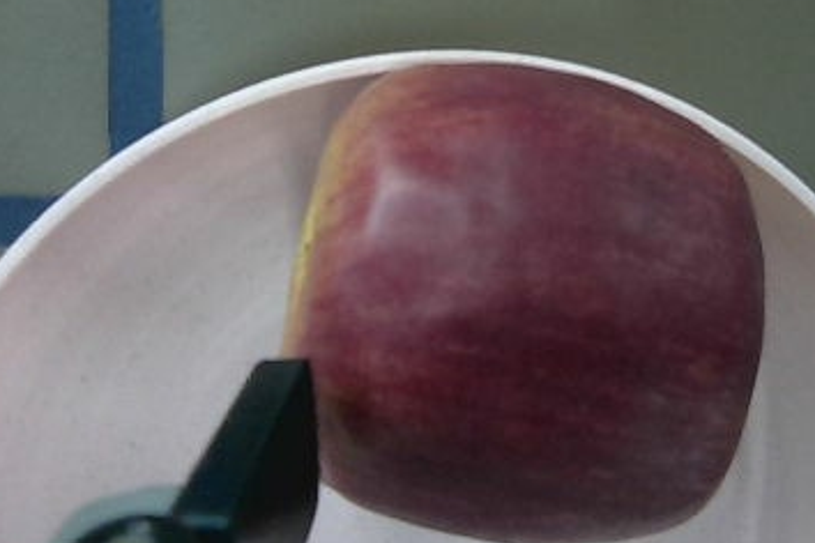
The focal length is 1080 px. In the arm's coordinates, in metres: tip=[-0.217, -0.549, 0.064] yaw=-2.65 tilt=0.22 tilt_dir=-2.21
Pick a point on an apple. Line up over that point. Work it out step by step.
Apple: at (528, 307)
Where the gripper would land: (637, 385)
Error right in the image ≈ -0.017 m
Error up in the image ≈ 0.013 m
Image right, in the arm's axes = (cos(yaw), sin(yaw)) = (cos(-2.65), sin(-2.65)) = (-0.882, -0.472)
Image up, in the arm's axes = (-sin(yaw), cos(yaw)) = (0.472, -0.882)
Move = error right × image right + error up × image up = -0.017 × (-0.882, -0.472) + 0.013 × (0.472, -0.882) = (0.021, -0.003) m
Target = tip + move = (-0.217, -0.549) + (0.021, -0.003) = (-0.196, -0.552) m
Length of the move = √(0.021² + (-0.003)²) = 0.021 m
Already lined up (within 0.02 m)? 0.021 ≥ 0.02, so no
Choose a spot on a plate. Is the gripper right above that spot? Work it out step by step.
Plate: at (97, 353)
Where the gripper would land: (637, 385)
Error right in the image ≈ -0.087 m
Error up in the image ≈ -0.006 m (measured in the arm's xy plane; from this camera angle, the point appears above the landing spot)
Image right, in the arm's axes = (cos(yaw), sin(yaw)) = (cos(-2.65), sin(-2.65)) = (-0.882, -0.472)
Image up, in the arm's axes = (-sin(yaw), cos(yaw)) = (0.472, -0.882)
Move = error right × image right + error up × image up = -0.087 × (-0.882, -0.472) + (-0.006) × (0.472, -0.882) = (0.074, 0.046) m
Target = tip + move = (-0.217, -0.549) + (0.074, 0.046) = (-0.143, -0.503) m
Length of the move = √(0.074² + 0.046²) = 0.087 m
Lined up (within 0.02 m)? 0.087 ≥ 0.02, so no
